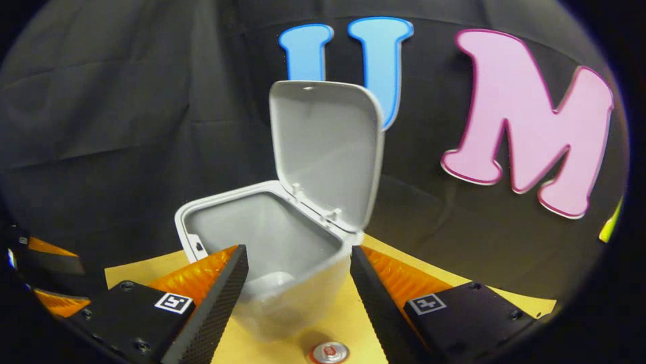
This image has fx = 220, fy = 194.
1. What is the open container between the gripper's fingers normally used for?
It is normally used for holding small bits of rubbish.
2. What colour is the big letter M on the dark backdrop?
Pink
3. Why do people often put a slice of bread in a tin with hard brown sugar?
The sugar takes up moisture from the bread and softens.
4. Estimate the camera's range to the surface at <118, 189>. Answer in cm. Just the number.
54.6
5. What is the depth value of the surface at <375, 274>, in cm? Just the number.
11.3
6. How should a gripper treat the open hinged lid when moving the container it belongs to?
Avoid pulling or bending the lid, and hold the container by its body so the hinges aren't strained.
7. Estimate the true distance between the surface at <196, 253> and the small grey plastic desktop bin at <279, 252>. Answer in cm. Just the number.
27.3
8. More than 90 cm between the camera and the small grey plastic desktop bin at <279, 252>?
no
